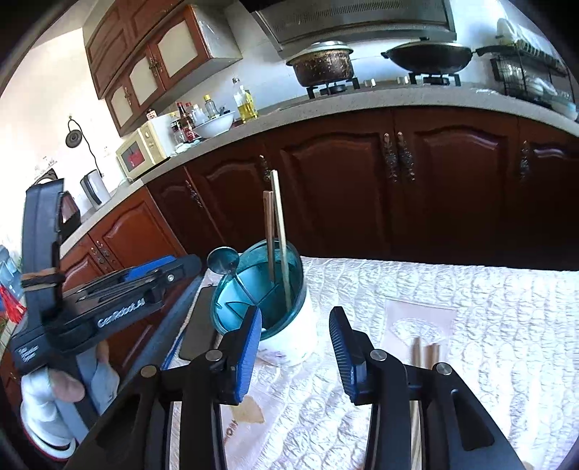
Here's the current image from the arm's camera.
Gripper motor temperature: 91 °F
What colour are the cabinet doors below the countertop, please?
Dark reddish brown
Looking at this photo, what's the depth of the spot at pixel x=191, y=80? Reply in plain English.
Approximately 87.5 centimetres.
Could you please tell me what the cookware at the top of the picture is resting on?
The stove burners
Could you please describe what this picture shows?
A robot gripper is in a kitchen above a table with a patterned white cloth, facing a container of utensils, with dark wooden cabinets and a stove behind.
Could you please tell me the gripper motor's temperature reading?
The gripper motor's temperature reads 91 °F.
Distance of the holder located at x=260, y=297 from the lens? Reply in plain English.
It's 29.2 centimetres away.
how far the spot at pixel x=191, y=80 from the spoon located at x=224, y=262
Reply in plain English.
My estimate is 128.2 centimetres.
